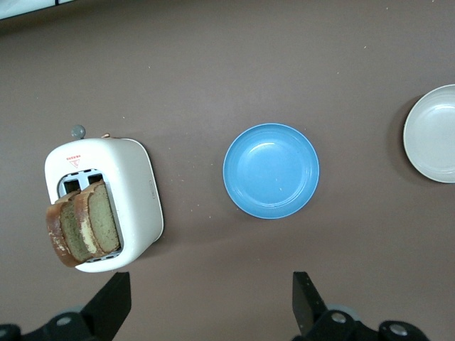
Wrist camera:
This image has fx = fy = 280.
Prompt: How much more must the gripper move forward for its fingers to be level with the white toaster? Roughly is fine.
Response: 32 centimeters

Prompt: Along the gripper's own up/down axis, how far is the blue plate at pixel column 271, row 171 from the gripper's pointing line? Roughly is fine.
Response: up: 3 centimeters

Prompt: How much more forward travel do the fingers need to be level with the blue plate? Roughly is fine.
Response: 43 centimeters

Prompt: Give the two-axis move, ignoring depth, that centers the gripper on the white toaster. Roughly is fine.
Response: left: 16 centimeters, up: 0 centimeters

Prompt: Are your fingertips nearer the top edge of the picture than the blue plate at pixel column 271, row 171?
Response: no

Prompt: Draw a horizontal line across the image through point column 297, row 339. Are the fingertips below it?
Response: no

